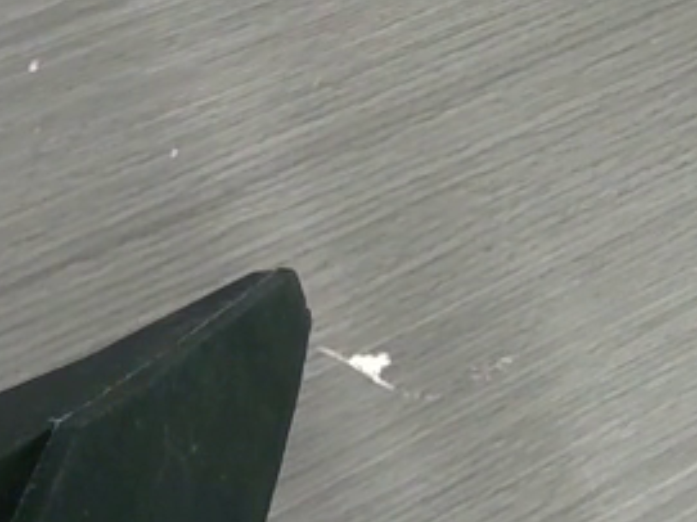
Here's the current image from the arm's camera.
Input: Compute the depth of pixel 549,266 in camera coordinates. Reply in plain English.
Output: The z-distance from the camera to pixel 549,266 is 13.3 inches.
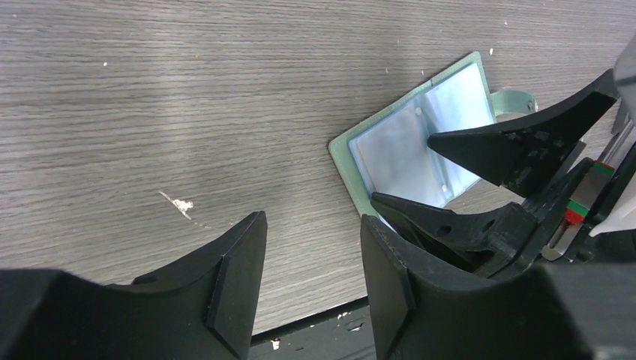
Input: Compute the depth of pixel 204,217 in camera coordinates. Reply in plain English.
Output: The z-distance from the camera to pixel 204,217 is 7.7 inches.
